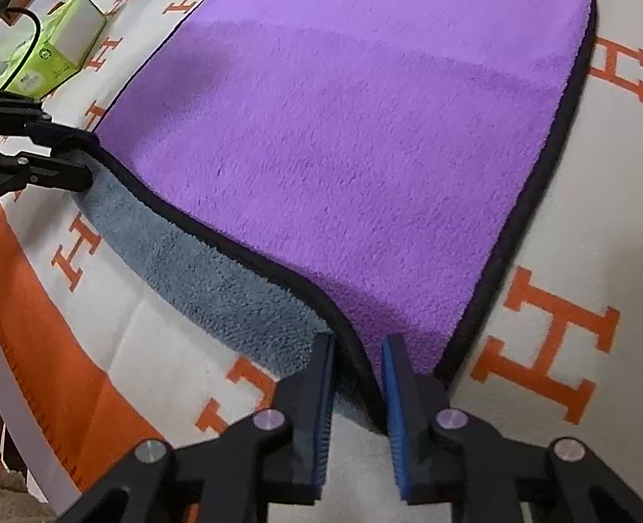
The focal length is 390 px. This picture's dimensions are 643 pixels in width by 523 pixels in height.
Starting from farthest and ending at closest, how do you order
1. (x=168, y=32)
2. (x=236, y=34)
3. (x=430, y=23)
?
(x=168, y=32) → (x=236, y=34) → (x=430, y=23)

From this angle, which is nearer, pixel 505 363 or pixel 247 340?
pixel 505 363

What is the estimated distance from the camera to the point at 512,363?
0.404 ft

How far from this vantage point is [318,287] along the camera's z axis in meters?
0.15

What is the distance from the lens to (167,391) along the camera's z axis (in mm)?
168

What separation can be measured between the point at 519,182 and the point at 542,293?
0.148 ft

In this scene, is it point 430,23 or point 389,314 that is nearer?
point 389,314

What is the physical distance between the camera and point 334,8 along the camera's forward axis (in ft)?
0.67

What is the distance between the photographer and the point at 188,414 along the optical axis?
0.528ft

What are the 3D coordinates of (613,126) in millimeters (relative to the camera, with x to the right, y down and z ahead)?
(130, -60, 131)

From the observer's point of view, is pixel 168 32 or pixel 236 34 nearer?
pixel 236 34

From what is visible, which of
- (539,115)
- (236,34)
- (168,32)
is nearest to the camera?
(539,115)

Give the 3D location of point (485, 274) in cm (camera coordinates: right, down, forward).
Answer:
(5.9, 0.5, 13.3)

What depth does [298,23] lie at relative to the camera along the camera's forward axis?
0.689ft

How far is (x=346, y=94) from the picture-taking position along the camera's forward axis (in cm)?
17.9

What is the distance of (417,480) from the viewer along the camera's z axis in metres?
0.07

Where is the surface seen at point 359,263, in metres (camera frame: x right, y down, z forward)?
(0.015, 0.001, 0.152)

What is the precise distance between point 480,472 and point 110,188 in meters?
0.24

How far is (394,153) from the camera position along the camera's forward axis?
0.527ft

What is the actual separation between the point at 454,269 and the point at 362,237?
0.04m

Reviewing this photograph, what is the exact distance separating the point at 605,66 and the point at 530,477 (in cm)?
19.1

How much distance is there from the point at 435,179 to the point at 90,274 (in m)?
0.20

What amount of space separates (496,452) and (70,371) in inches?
9.14
